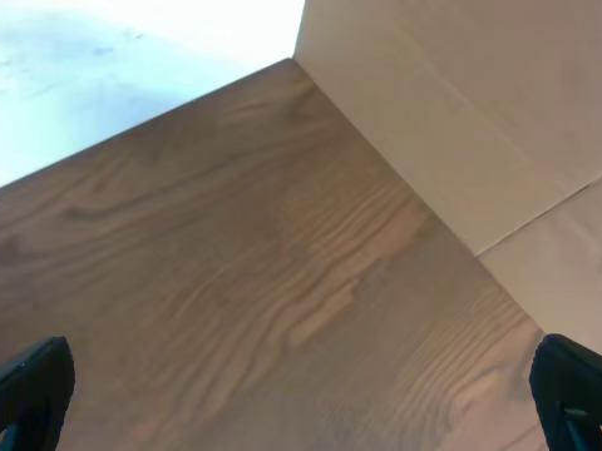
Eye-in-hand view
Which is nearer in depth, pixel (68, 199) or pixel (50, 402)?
The nearer one is pixel (50, 402).
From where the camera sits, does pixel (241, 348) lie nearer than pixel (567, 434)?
nope
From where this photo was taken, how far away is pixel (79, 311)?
Roughly 0.439 m from the viewpoint.
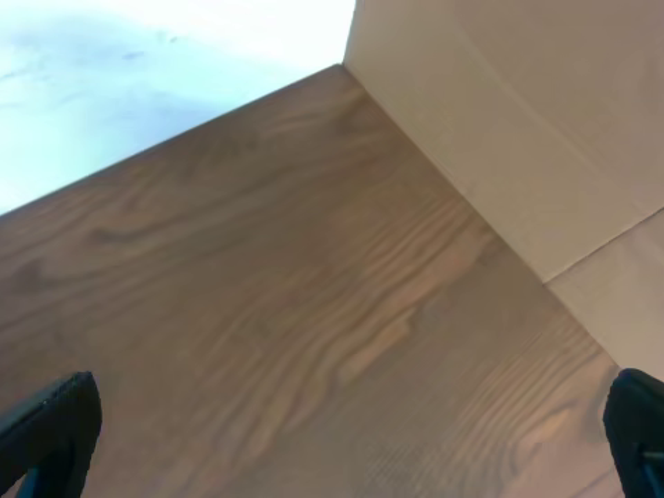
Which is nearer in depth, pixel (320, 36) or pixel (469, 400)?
The nearer one is pixel (469, 400).
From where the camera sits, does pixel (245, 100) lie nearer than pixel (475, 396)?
nope
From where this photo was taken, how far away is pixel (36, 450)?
Roughly 0.074 m from the viewpoint.
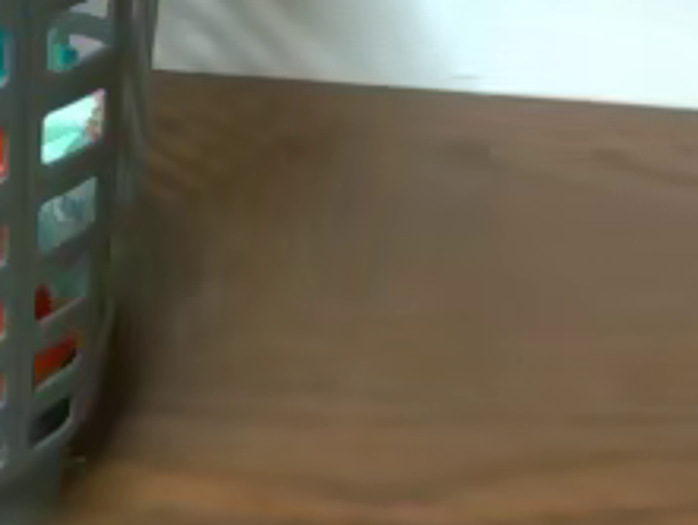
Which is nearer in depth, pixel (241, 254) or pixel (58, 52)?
The nearer one is pixel (58, 52).
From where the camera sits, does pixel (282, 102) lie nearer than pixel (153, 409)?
nope
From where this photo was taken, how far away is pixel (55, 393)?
Roughly 0.261 m from the viewpoint.
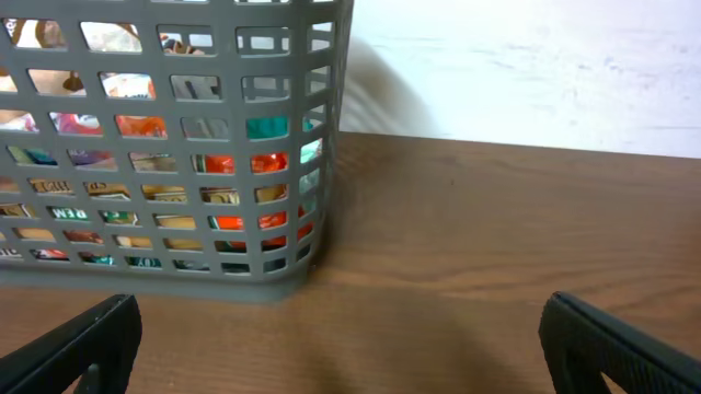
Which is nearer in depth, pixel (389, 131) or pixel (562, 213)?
The nearer one is pixel (562, 213).
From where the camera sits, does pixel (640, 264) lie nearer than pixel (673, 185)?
yep
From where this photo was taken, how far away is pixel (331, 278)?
Roughly 0.325 m from the viewpoint.
